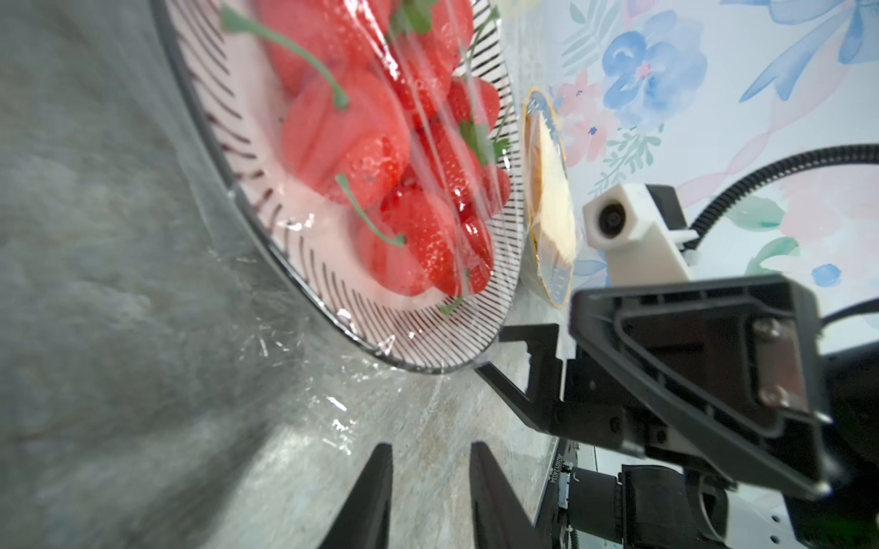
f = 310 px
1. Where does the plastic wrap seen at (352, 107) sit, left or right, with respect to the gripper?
Confirmed: left.
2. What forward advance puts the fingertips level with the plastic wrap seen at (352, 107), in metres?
About 0.033 m, forward only.
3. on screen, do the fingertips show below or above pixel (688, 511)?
The fingertips appear above pixel (688, 511) in the photo.
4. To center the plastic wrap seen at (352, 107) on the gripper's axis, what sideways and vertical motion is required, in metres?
Move 0.022 m left and 0.089 m up.
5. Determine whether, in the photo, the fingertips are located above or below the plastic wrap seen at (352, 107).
The fingertips appear below the plastic wrap seen at (352, 107) in the photo.
